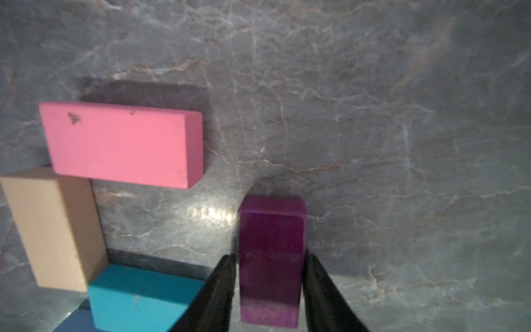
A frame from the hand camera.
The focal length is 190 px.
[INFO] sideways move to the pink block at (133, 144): 0.053m left
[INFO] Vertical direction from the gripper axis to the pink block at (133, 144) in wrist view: up
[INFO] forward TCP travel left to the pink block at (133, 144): 0.006m
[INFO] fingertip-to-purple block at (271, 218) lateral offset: 0.002m right
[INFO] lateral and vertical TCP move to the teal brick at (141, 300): 0.064m left and 0.014m down
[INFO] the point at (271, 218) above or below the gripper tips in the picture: above
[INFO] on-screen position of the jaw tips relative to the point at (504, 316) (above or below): above
